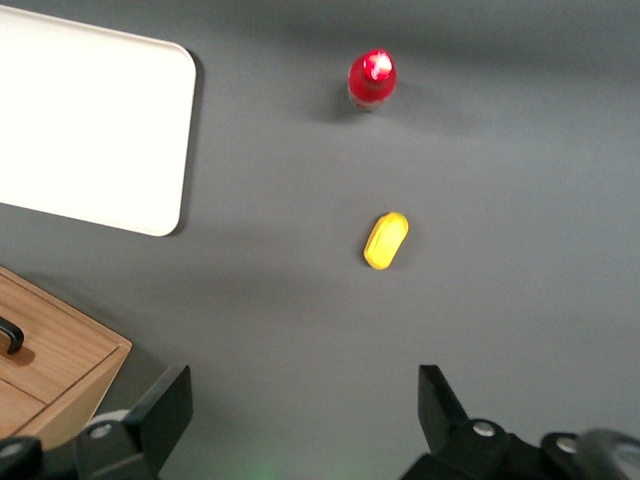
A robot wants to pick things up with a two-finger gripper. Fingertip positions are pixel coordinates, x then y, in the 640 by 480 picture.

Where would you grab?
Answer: [[365, 228], [402, 246]]

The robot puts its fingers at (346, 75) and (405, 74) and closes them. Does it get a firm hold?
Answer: Yes

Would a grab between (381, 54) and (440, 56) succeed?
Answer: No

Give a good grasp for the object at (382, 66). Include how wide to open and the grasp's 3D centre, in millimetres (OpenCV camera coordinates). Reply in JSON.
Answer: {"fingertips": [[343, 83], [409, 71]], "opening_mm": 64, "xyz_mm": [50, -158, 371]}

